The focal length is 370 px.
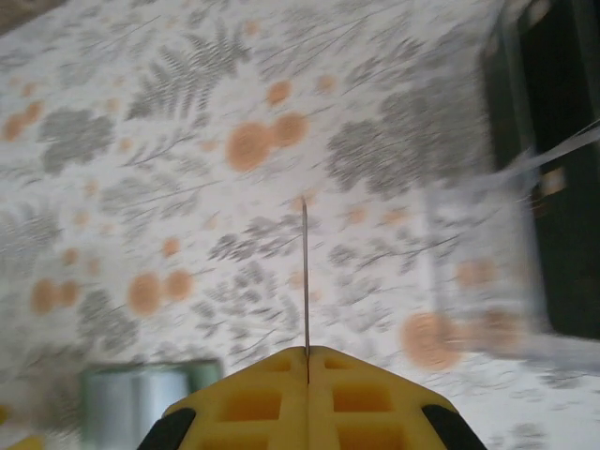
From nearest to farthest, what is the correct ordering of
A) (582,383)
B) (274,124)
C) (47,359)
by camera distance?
(582,383)
(274,124)
(47,359)

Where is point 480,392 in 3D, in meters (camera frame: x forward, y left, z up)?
(0.235, -0.115, -0.109)

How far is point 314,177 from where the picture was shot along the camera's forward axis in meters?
0.303

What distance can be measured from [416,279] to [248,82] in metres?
0.232

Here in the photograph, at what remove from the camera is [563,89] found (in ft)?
0.578

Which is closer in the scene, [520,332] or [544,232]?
[544,232]

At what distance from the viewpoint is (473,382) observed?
0.237 meters

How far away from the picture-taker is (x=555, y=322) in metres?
0.176

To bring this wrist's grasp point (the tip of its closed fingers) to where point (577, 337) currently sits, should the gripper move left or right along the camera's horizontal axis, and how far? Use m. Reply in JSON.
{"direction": "right", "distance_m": 0.123}

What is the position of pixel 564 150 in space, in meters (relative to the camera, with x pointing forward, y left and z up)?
(0.172, -0.125, 0.035)

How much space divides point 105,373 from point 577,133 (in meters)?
0.402

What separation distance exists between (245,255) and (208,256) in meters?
0.038

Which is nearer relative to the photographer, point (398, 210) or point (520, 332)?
point (520, 332)

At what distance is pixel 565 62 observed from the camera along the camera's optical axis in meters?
0.176

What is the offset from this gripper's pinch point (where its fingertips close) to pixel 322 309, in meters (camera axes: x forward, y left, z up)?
(0.190, -0.014, -0.030)

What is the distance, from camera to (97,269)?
37.9cm

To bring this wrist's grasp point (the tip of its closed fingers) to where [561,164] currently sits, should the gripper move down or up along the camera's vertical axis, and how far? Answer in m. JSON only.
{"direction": "up", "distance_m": 0.064}

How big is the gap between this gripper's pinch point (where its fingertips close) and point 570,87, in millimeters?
180

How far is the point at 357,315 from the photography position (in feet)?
0.893

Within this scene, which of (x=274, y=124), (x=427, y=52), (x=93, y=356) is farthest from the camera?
(x=93, y=356)

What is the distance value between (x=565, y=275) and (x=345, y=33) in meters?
0.252

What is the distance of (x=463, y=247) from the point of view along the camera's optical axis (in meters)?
0.252

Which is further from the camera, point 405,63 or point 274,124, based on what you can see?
point 274,124

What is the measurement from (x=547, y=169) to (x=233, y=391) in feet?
0.612

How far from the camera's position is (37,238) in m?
0.422

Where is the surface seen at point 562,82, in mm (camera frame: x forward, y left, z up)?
(177, -127, 69)

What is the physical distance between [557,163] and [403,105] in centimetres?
13.3
